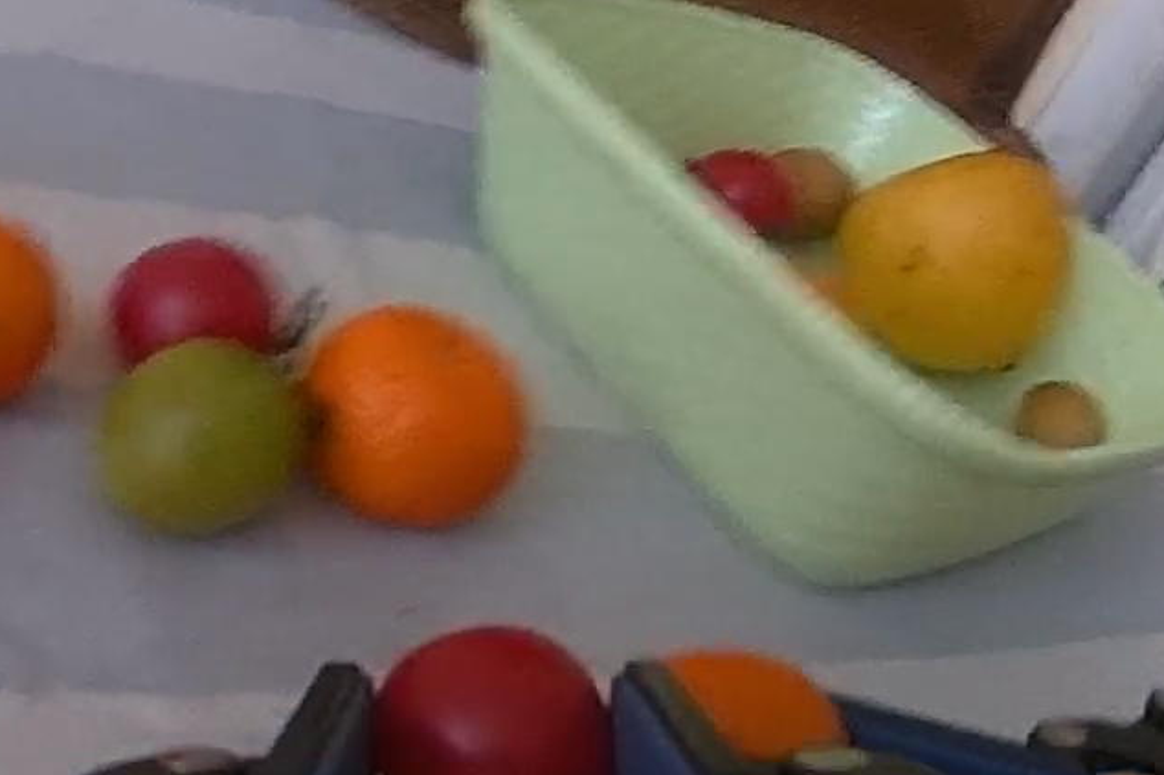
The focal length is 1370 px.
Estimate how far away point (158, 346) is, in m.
0.21
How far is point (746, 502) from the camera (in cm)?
26.4
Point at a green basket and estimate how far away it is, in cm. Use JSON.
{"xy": [850, 463], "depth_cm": 23.7}
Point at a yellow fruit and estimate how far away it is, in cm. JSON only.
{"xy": [953, 256], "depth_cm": 32.2}
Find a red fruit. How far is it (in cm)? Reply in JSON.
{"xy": [494, 728], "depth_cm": 14.0}
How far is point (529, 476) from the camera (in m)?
0.26
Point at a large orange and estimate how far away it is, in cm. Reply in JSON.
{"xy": [423, 414], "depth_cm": 21.3}
